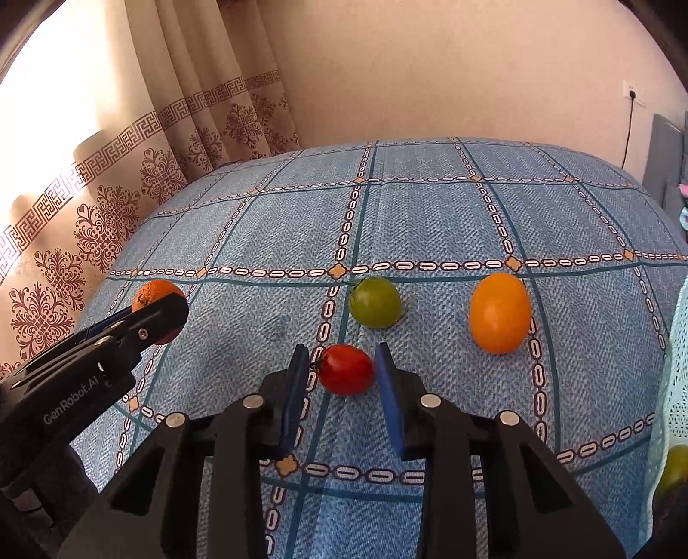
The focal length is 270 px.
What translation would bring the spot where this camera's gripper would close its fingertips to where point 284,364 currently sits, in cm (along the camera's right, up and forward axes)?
(-3.5, -1.1, 2.0)

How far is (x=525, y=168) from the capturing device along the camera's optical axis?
0.239m

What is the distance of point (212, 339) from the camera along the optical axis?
16.6 centimetres

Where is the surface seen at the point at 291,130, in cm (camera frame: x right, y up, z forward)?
(-19.5, 59.9, 90.0)

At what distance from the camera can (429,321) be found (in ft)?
0.482

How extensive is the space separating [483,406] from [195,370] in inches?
6.83

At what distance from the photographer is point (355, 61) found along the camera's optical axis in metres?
0.697

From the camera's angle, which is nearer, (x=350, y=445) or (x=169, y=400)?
(x=350, y=445)

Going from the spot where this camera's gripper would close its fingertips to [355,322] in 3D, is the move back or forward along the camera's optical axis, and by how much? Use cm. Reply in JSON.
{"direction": "forward", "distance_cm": 2.8}

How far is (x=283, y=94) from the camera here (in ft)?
2.585

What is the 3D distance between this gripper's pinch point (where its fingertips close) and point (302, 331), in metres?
0.042

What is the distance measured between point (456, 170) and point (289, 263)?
209 millimetres

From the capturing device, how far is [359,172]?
0.928ft

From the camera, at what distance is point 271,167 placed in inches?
14.06

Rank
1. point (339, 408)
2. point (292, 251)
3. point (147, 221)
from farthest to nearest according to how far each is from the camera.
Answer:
point (147, 221) → point (292, 251) → point (339, 408)

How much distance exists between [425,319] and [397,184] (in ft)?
0.514

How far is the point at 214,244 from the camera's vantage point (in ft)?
0.787

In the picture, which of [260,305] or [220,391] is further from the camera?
[260,305]

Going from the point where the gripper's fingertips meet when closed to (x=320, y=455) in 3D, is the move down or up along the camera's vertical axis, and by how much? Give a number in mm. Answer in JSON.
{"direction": "down", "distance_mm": 47}

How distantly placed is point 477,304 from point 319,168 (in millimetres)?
272

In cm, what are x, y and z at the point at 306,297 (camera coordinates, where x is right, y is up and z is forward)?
(-2.4, -0.9, 17.9)

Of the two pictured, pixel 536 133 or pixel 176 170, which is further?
pixel 536 133

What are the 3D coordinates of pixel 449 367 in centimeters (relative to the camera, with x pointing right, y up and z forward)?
(5.7, -4.3, 12.6)

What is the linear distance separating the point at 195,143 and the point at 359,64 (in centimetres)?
65.6

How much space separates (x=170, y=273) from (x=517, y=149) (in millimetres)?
459

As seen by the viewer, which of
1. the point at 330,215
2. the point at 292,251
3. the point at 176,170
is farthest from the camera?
the point at 176,170

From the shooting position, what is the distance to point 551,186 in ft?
0.669
